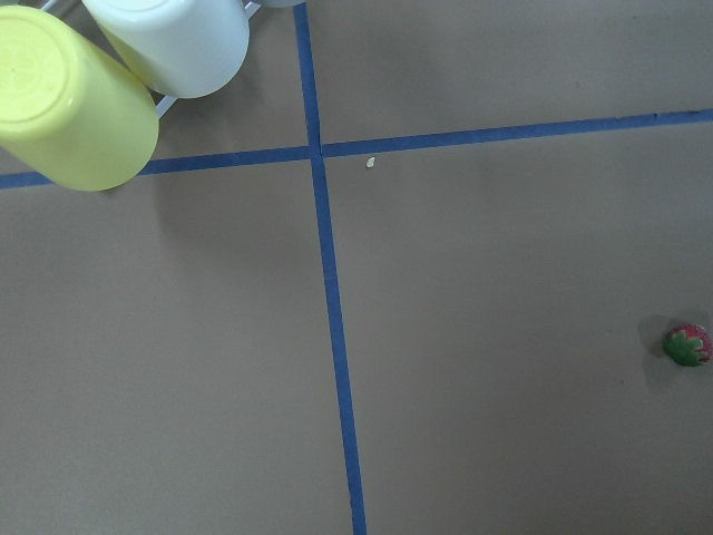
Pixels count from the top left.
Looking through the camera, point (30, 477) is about 35.8cm away.
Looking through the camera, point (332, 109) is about 37.9cm away.
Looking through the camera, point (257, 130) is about 37.4cm away.
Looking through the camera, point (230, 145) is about 37.3cm away.
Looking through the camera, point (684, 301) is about 40.2cm away.
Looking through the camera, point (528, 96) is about 39.3cm away.
